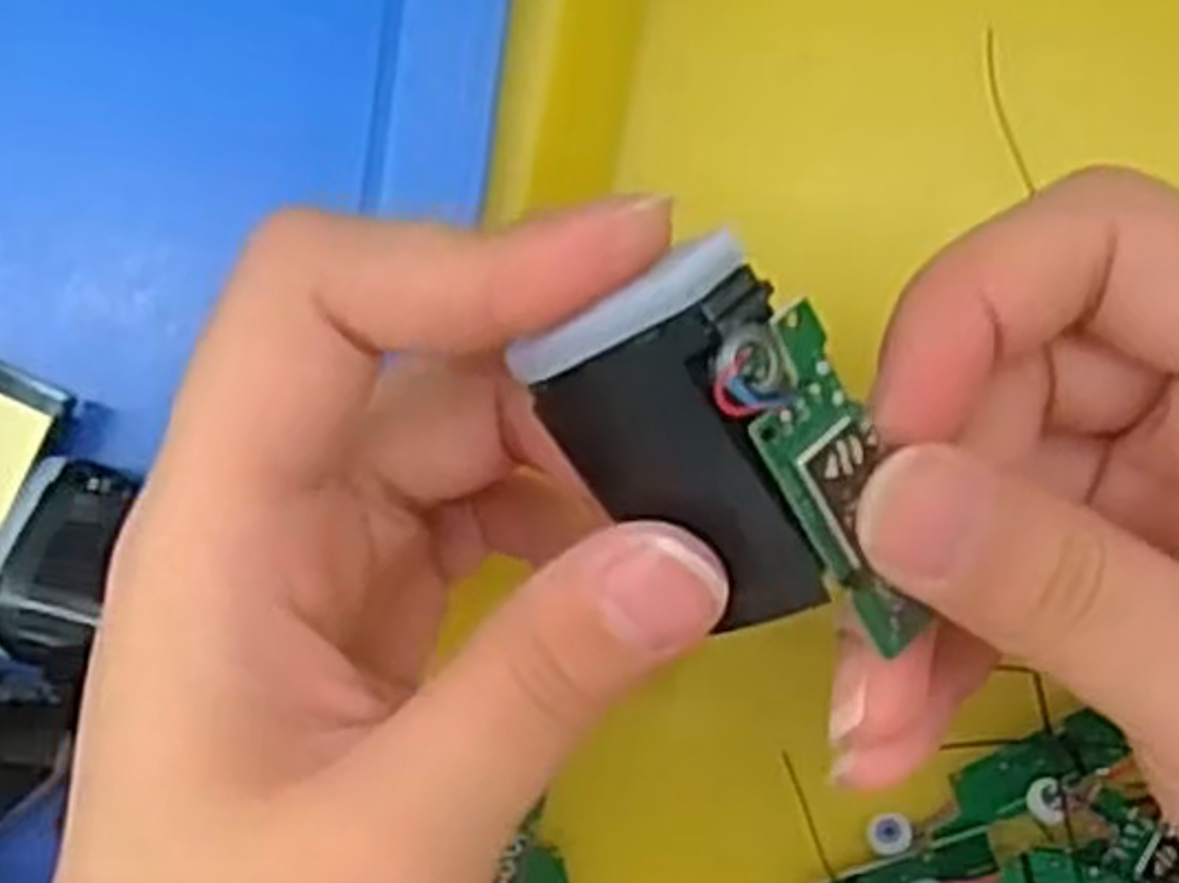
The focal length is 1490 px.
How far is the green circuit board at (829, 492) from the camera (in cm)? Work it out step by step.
Edge pixels: (777, 319), (929, 626)
True span ~ 3.7 cm
Span in the image = sqrt((929 - 777)**2 + (626 - 319)**2) = 343 px
Distance = focal length * true span / span in the image = 1490 * 3.7 / 343 = 16.1 cm
